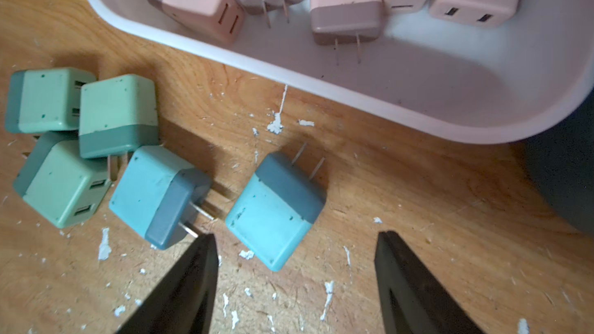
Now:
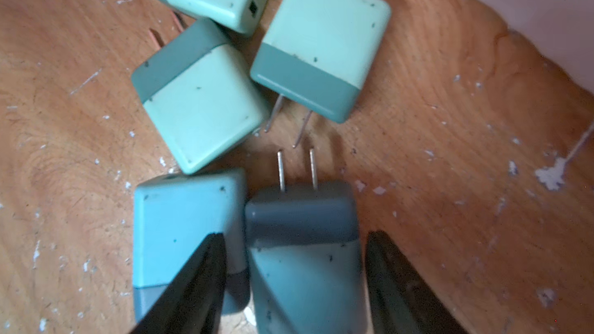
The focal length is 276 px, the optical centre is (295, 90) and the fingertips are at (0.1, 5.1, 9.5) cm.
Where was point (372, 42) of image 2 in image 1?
[129, 98]
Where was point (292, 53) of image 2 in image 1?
[92, 131]
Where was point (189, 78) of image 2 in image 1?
[44, 170]
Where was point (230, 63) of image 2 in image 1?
[65, 150]
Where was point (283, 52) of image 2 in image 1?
[89, 130]
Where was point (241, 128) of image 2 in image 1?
[81, 184]
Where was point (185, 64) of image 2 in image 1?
[39, 164]
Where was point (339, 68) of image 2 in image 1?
[119, 121]
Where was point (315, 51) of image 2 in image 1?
[103, 121]
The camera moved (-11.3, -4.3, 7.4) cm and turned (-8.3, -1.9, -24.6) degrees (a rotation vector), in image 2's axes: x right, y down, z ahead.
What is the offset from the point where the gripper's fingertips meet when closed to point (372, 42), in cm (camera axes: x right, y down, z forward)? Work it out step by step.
In image 1: (129, 98)
Lens distortion: small
With the camera's turn undone = (129, 98) rotated by (8.3, 1.9, 24.6) degrees = (157, -9)
Disparity in x = 157 - 372 = -215 px
Pixels from centre = 157 - 295 = -138 px
Depth = (focal length * move right - pixels from centre * move ahead) / disparity = (276 * (-11.3) - (-138) * 7.4) / (-215) = (-3118.8 - (-1021.2)) / (-215) = -2097.6 / (-215) = 9.8 cm
Right of the camera = (x - centre x) * depth / focal length = (372 - 295) * 9.8 / 276 = 2.7 cm
Down from the camera = (y - centre y) * depth / focal length = (42 - 90) * 9.8 / 276 = -1.7 cm
Offset = (right, down, depth) - fingertips = (2.7, -1.7, 9.8) - (0.1, 5.1, 9.5) = (2.6, -6.8, 0.3) cm
Would closing now pinch that exact spot? no
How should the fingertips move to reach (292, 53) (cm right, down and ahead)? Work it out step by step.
In image 1: (92, 131)
Lens distortion: small
With the camera's turn undone = (92, 131) rotated by (8.3, 1.9, 24.6) degrees = (113, 7)
Disparity in x = 113 - 292 = -179 px
Pixels from centre = 113 - 295 = -182 px
Depth = (focal length * move right - pixels from centre * move ahead) / disparity = (276 * (-11.3) - (-182) * 7.4) / (-179) = (-3118.8 - (-1346.8)) / (-179) = -1772 / (-179) = 9.9 cm
Right of the camera = (x - centre x) * depth / focal length = (292 - 295) * 9.9 / 276 = -0.1 cm
Down from the camera = (y - centre y) * depth / focal length = (53 - 90) * 9.9 / 276 = -1.3 cm
Offset = (right, down, depth) - fingertips = (-0.1, -1.3, 9.9) - (0.1, 5.1, 9.5) = (-0.2, -6.4, 0.4) cm
Would closing now pinch that exact spot? no
